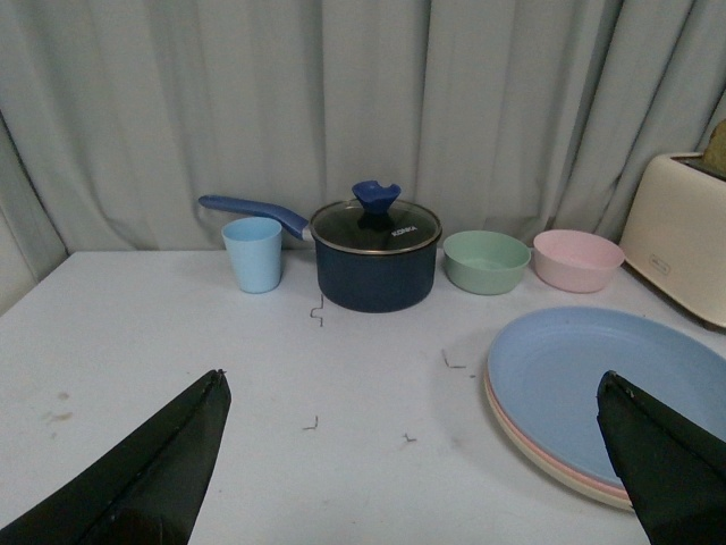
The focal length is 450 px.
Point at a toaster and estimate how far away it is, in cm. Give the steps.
Position in the image: (674, 233)
Opposite edges: (672, 154), (672, 299)
Apparent size = 299 − 154 = 145 px
Physical size ≈ 19.6 cm
Distance = focal length × physical size ÷ apparent size = 450 × 19.6 ÷ 145 = 60.8 cm
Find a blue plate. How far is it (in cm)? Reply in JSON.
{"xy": [550, 358], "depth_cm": 48.4}
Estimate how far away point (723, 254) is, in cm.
51.2
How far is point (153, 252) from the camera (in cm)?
72.9
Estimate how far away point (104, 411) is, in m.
0.435
